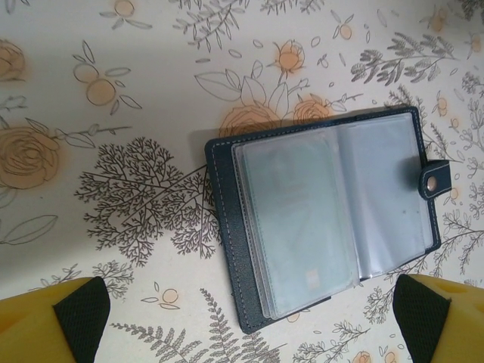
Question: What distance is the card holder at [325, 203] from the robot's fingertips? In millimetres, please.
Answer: 89 mm

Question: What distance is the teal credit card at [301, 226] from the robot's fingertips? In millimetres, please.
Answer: 74 mm

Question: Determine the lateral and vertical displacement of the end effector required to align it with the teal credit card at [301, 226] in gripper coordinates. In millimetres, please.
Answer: 29 mm to the right, then 20 mm down

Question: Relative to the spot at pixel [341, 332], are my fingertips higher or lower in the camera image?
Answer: higher

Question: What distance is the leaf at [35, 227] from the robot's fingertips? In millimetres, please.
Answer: 97 mm

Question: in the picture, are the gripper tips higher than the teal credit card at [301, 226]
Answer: no

